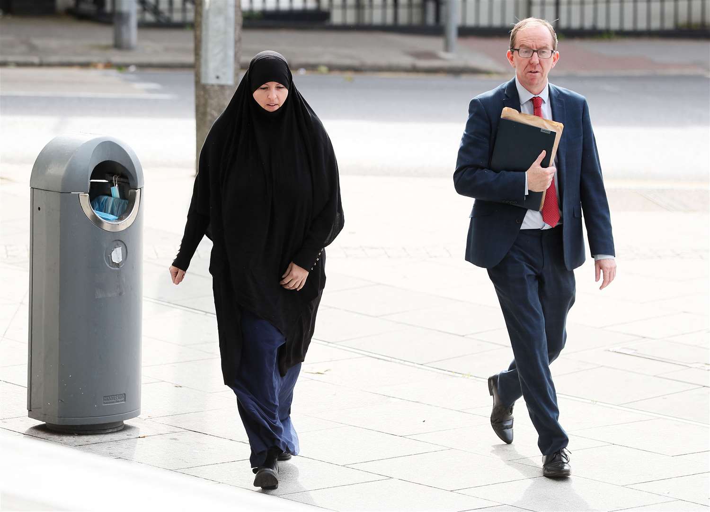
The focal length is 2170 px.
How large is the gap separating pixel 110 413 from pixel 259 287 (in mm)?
1221

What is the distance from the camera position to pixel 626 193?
21406 mm

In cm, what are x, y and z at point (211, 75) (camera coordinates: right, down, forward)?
(-133, -167, 2014)

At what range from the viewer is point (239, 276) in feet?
26.2

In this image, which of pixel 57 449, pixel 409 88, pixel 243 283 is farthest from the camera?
pixel 409 88

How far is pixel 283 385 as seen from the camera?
8430mm

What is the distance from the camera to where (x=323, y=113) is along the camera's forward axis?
1118 inches

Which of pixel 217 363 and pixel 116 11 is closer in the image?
pixel 217 363

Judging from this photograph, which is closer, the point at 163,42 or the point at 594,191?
the point at 594,191

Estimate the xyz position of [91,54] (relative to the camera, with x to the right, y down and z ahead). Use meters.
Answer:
(-4.70, -3.58, 38.69)

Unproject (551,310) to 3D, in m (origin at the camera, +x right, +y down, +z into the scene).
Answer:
(0.78, 0.22, 8.68)

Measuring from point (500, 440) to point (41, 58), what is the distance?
2928 cm

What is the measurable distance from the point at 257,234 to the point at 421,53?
34.8m

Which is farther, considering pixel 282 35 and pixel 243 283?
pixel 282 35

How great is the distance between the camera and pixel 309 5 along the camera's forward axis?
50156 millimetres

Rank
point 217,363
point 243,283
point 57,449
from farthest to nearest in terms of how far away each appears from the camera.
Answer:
1. point 217,363
2. point 243,283
3. point 57,449

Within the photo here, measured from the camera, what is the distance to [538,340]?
8.52m

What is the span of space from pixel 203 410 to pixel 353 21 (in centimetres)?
4048

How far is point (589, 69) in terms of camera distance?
40.9 meters

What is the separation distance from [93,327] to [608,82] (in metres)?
29.4

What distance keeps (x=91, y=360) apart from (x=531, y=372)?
5.77ft

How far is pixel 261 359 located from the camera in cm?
806

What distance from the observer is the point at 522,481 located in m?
8.38
